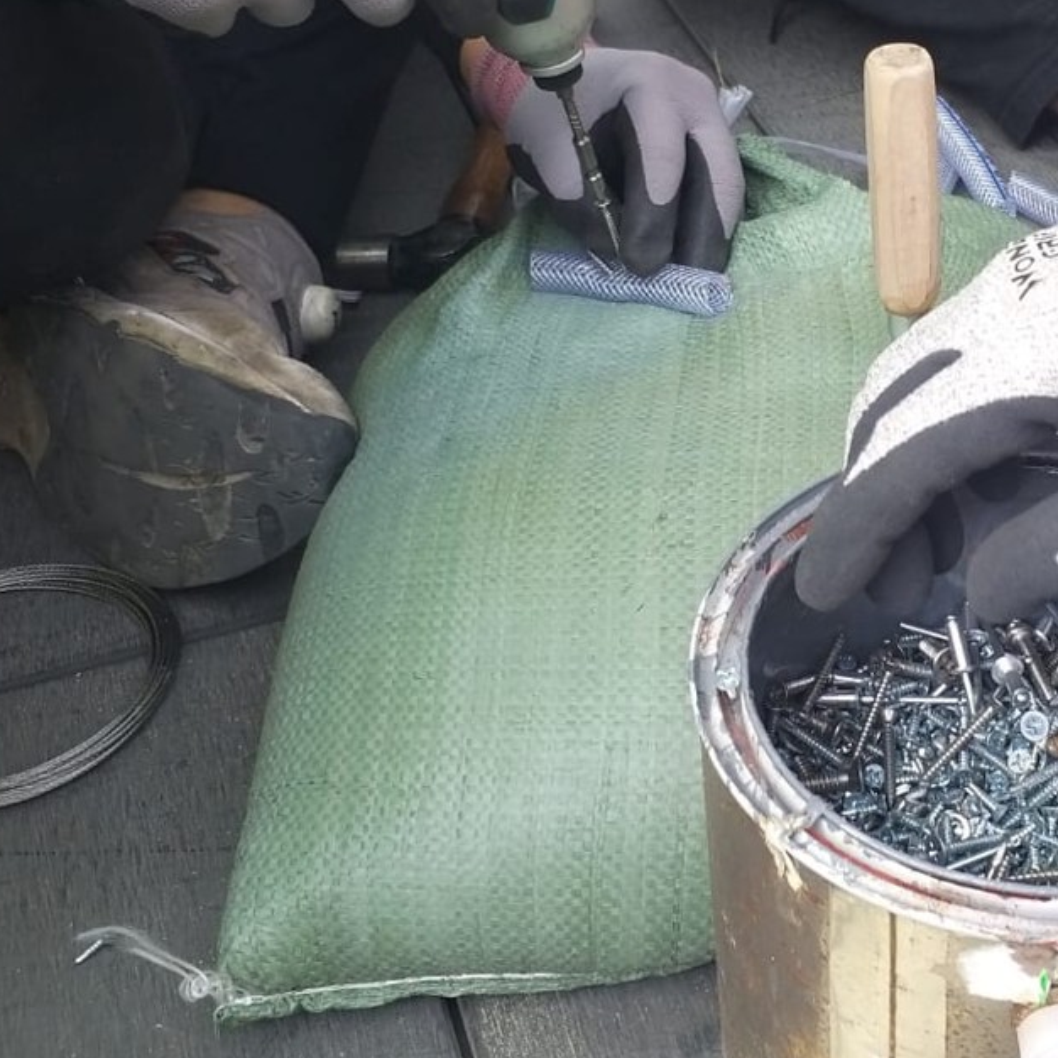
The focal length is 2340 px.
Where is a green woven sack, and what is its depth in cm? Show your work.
Location: (539, 617)
Edges: (325, 1006), (786, 161)
Size in pixels = √((786 − 325)² + (1006 − 161)²) = 963 px
Real size ≈ 28.1 cm
Depth = focal length × real size / size in pixels = 2340 × 28.1 / 963 = 68.3 cm
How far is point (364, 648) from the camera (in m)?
0.684
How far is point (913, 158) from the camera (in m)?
0.558
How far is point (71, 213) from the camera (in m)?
0.738
